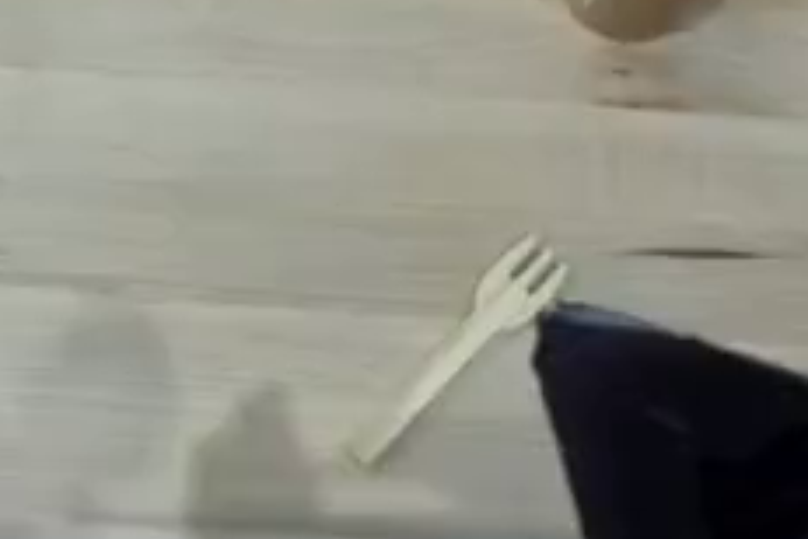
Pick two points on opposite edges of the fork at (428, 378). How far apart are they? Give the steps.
Physical size: about 11.4 cm
Endpoints: (351, 456), (554, 253)
Apparent size = sqrt((554 - 351)^2 + (456 - 253)^2) = 287 px
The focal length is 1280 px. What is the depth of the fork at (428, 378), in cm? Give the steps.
Distance = focal length * physical size / apparent size = 1280 * 11.4 / 287 = 50.8 cm
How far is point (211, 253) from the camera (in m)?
0.51
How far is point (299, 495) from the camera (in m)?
0.50
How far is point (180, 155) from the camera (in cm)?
52.0
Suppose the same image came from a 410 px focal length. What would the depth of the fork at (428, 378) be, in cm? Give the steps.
Distance = focal length * physical size / apparent size = 410 * 11.4 / 287 = 16.3 cm
